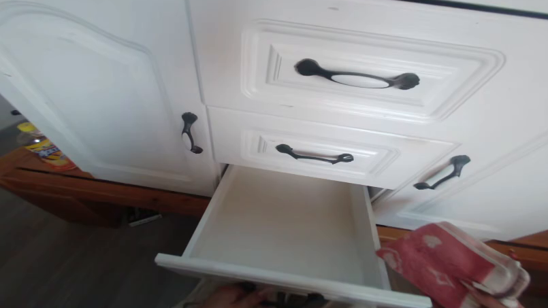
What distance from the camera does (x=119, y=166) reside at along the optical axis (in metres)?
0.613

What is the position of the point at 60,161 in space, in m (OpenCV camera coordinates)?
(-0.692, 0.027, 0.721)

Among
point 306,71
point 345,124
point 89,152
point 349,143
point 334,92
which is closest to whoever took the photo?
point 306,71

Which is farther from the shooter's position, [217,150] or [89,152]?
[89,152]

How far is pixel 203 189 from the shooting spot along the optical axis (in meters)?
0.661

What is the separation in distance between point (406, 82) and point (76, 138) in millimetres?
648

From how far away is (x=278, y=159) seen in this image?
1.422 feet

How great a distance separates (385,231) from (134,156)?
0.765 meters

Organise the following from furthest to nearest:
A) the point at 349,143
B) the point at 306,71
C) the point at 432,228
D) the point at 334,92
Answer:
1. the point at 432,228
2. the point at 349,143
3. the point at 334,92
4. the point at 306,71

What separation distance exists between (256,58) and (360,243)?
589 mm

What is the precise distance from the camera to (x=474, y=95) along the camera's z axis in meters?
0.227

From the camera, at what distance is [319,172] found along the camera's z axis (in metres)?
0.459

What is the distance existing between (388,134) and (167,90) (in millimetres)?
352

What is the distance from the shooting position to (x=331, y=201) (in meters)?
0.629

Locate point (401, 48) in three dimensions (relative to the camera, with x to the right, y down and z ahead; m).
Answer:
(0.134, -0.144, 0.193)

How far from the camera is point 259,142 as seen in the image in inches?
15.65

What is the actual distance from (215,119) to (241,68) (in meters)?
0.142

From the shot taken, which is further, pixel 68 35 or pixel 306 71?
pixel 68 35

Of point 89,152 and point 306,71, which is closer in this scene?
point 306,71

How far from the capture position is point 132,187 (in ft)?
2.467

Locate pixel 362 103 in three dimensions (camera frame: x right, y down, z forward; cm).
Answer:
(11.5, -8.7, 26.0)

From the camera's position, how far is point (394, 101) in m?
0.250

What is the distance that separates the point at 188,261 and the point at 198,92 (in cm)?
33.3
